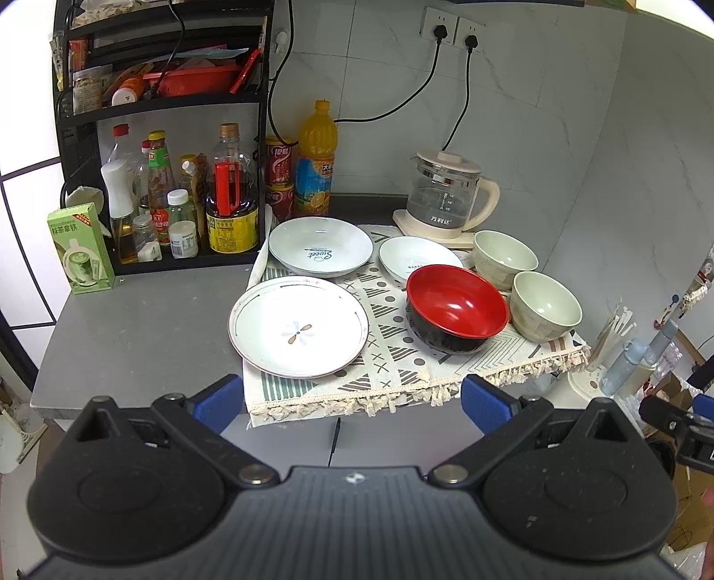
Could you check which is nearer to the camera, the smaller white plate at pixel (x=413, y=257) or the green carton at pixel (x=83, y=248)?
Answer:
the green carton
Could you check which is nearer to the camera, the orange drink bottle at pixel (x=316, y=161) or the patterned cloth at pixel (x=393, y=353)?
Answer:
the patterned cloth
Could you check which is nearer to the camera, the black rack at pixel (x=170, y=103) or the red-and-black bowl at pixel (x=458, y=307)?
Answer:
the black rack
